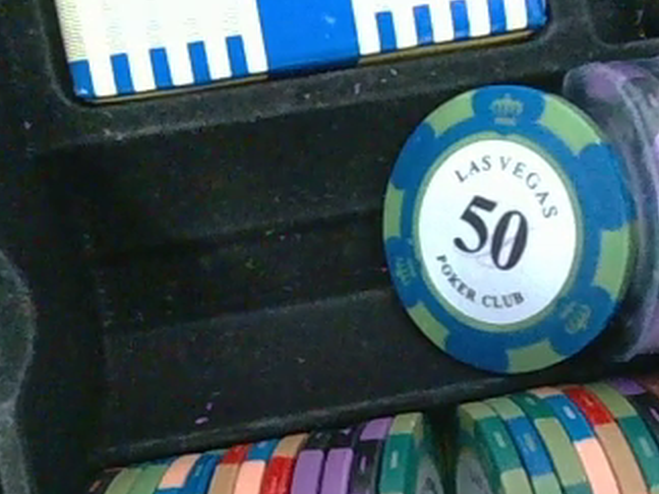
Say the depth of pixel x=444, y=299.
11.7 cm
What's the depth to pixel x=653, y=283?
9.4 cm
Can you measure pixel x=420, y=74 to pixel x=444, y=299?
3.2 cm
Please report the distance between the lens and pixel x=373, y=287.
12.7 cm
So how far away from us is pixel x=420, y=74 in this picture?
11.0 cm
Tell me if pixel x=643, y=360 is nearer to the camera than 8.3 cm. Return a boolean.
false
